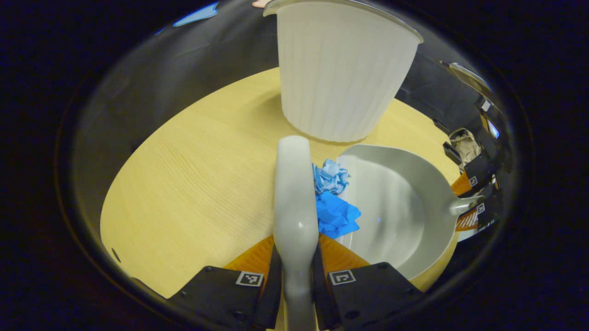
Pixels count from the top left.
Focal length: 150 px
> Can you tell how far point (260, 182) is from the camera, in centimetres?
around 17.6cm
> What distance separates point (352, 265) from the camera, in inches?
around 2.7in
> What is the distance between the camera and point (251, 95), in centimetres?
around 29.7cm
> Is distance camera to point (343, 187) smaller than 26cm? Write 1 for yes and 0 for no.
1
